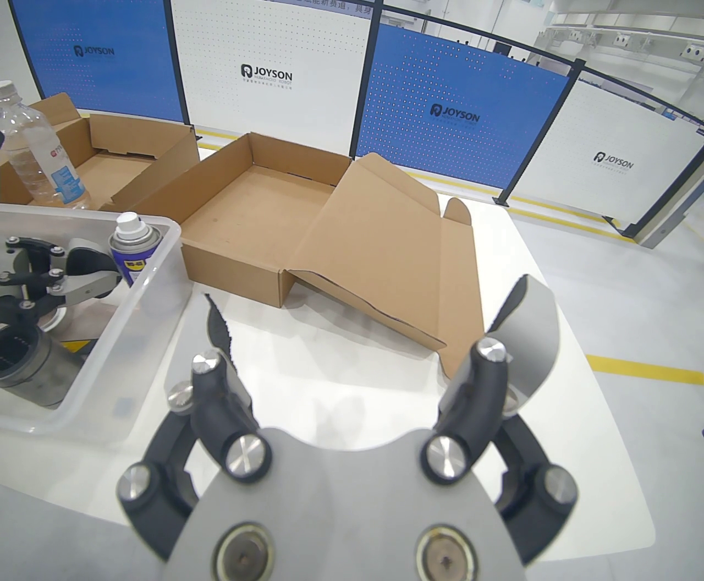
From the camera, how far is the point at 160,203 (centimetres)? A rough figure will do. 35 centimetres
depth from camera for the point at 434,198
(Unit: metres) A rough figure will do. 0.52 metres
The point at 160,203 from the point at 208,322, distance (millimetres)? 346 millimetres
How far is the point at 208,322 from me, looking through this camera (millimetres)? 96 millimetres
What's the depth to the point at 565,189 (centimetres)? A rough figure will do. 219 centimetres
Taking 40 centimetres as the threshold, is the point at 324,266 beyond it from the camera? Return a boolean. False
